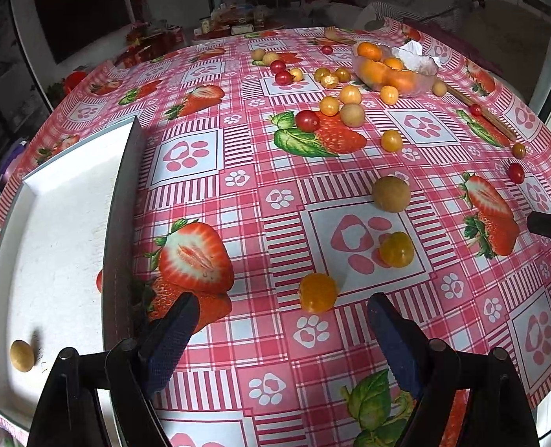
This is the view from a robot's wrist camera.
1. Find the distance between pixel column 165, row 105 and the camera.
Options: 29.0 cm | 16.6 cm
29.0 cm
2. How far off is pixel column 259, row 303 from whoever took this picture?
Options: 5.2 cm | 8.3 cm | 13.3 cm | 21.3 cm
13.3 cm
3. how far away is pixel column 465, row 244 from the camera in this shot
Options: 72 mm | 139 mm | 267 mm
139 mm
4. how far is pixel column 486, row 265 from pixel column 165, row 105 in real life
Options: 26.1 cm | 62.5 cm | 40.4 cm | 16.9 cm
40.4 cm
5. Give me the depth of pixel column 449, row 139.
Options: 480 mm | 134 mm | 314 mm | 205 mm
205 mm
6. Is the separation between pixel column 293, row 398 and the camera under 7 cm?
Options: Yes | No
No
